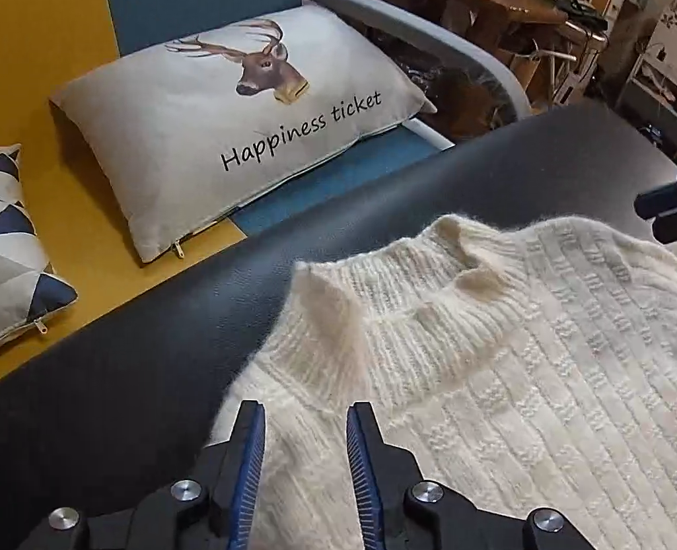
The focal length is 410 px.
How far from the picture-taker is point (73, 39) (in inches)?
16.34

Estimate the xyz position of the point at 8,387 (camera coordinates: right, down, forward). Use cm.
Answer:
(-16.7, 5.5, 15.1)

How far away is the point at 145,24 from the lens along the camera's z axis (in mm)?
481

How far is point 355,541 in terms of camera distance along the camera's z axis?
13.3 cm

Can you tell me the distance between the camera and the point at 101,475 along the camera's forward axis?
138 millimetres

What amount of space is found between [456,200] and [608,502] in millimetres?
215

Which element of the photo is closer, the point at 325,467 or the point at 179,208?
the point at 325,467

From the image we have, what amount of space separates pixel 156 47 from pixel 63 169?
23.3 cm

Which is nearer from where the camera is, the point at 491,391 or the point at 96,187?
the point at 491,391

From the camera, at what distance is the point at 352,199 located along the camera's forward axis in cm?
26.4

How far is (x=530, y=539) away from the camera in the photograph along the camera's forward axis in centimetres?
6.1

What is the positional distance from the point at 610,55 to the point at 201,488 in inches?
114.09

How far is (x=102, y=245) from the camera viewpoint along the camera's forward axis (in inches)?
16.88

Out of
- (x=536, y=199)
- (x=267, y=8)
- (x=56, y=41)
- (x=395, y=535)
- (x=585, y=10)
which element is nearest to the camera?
(x=395, y=535)

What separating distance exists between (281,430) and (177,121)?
39.7 cm

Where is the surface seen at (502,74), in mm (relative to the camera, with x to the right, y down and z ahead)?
(236, -285, 496)

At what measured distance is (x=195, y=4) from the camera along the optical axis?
1.692ft

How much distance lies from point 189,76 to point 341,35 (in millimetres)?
259

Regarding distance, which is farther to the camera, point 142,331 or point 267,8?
point 267,8

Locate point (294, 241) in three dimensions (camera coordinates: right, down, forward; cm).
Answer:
(-2.5, -1.9, 23.2)

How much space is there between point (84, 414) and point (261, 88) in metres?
0.438

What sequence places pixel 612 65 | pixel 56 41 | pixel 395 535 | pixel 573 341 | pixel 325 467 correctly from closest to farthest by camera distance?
pixel 395 535, pixel 325 467, pixel 573 341, pixel 56 41, pixel 612 65

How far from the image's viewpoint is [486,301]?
206 mm
